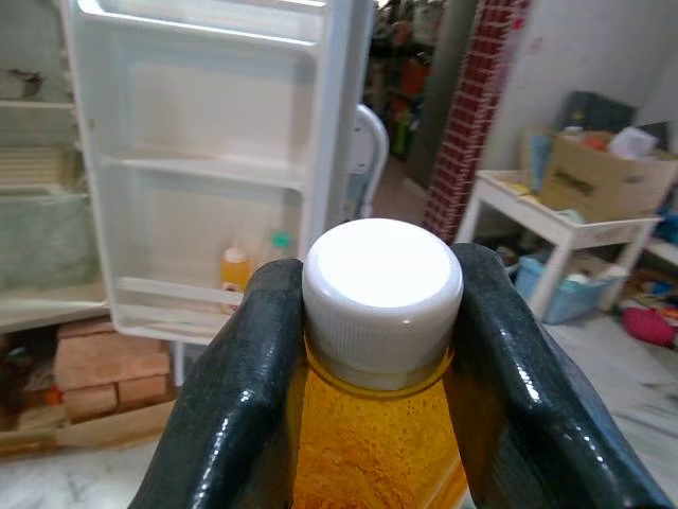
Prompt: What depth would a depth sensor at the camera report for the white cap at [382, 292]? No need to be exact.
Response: around 7cm

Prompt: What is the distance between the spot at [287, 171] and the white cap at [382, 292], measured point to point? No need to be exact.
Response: around 65cm

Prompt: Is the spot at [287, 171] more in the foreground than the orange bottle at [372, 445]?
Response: no

